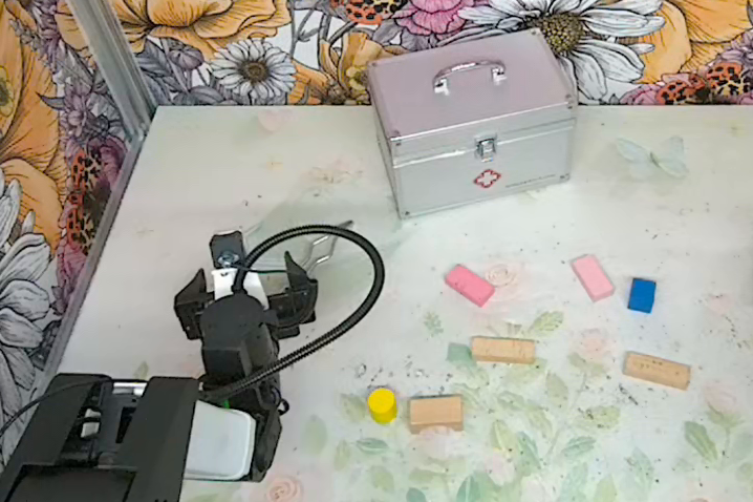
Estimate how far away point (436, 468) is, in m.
0.882
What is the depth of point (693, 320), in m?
1.009
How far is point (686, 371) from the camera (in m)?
0.953
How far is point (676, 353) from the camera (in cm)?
98.0
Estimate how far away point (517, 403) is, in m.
0.934
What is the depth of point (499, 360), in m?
0.967
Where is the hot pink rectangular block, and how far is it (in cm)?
(464, 281), 103.1 cm
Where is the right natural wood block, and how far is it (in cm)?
(673, 373), 94.7 cm
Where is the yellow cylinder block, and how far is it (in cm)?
(382, 405), 90.5 cm
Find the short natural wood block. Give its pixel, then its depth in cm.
(442, 412), 90.2 cm
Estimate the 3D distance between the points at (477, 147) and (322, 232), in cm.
29.1
